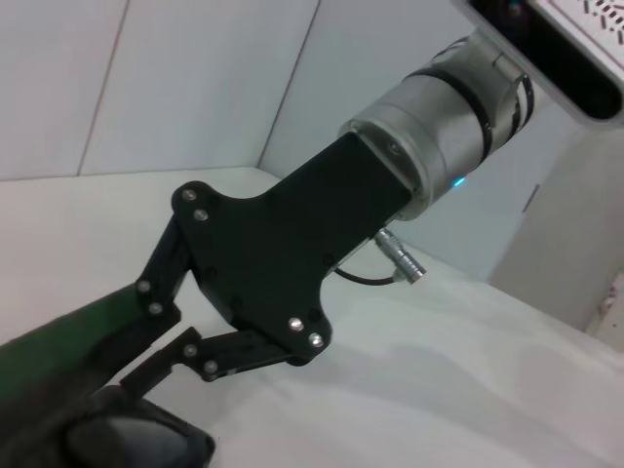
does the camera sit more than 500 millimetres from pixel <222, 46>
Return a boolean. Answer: true
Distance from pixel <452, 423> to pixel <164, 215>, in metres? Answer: 0.34 metres
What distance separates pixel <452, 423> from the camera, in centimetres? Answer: 44 centimetres
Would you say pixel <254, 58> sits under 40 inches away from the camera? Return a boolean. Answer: true
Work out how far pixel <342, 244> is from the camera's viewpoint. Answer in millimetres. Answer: 249 millimetres
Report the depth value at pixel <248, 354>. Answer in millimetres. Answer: 238 millimetres
